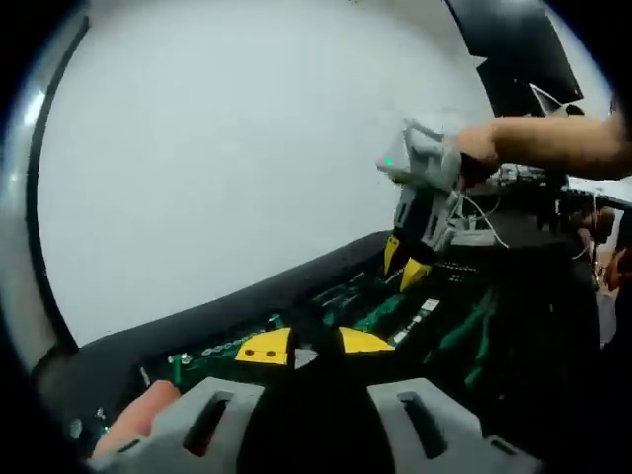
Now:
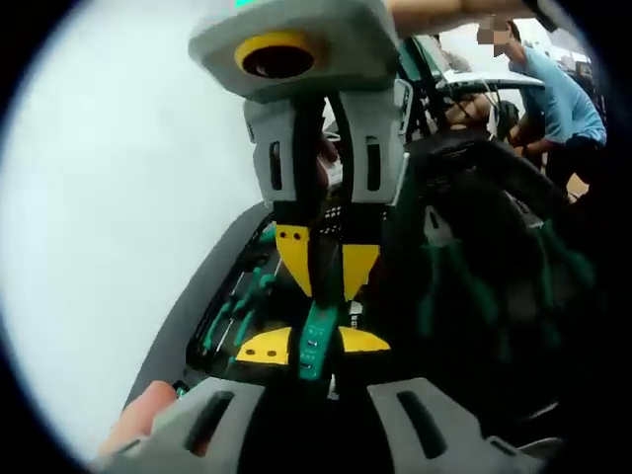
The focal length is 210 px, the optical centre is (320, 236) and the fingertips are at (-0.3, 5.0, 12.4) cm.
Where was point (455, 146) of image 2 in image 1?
[539, 243]
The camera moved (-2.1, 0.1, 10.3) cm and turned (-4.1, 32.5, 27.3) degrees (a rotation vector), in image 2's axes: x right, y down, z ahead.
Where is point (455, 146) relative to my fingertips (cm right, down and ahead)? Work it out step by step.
Match in image 1: (539, 243)
Lens distortion: too large to triangulate
Estimated depth ≈ 21.4 cm
Right of the camera ≈ 17.8 cm
Down from the camera ≈ -11.8 cm
Offset = (right, down, depth) - fingertips = (17.8, -11.8, 21.4) - (-0.3, 5.0, 12.4) = (18.1, -16.8, 9.0) cm
Would the fingertips close on that exact spot? no
